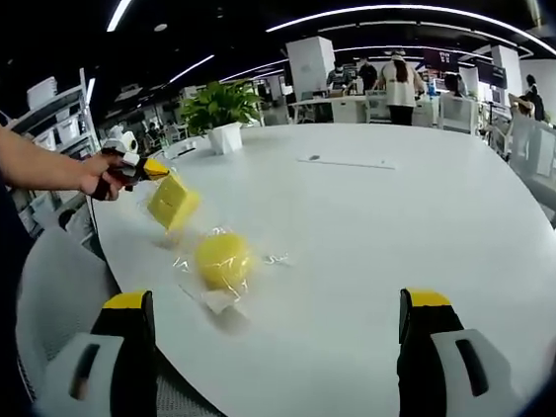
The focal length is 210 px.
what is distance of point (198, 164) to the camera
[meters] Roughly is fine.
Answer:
0.84
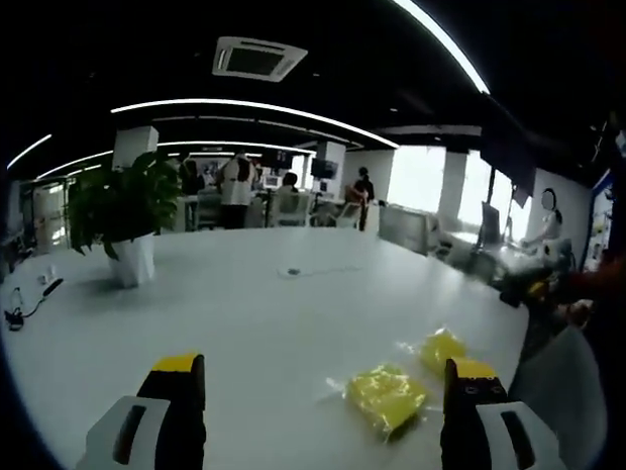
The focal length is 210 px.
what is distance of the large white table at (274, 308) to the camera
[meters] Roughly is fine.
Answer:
0.42
